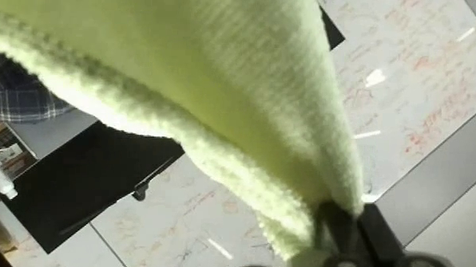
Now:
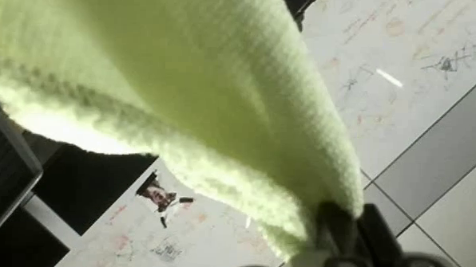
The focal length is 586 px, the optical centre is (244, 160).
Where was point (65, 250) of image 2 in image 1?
out of view
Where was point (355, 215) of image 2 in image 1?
on the gripper
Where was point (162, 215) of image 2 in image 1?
out of view
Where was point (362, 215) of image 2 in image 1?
on the gripper
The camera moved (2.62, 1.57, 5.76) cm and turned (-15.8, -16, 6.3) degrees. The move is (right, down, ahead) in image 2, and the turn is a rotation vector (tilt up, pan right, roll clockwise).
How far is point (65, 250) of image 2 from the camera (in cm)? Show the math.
Match in image 1: out of view, so can't triangulate
Estimated depth ≈ 281.5 cm
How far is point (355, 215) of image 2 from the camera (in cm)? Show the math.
Match in image 1: it moves with the camera, so can't triangulate
Estimated depth ≈ 15.9 cm
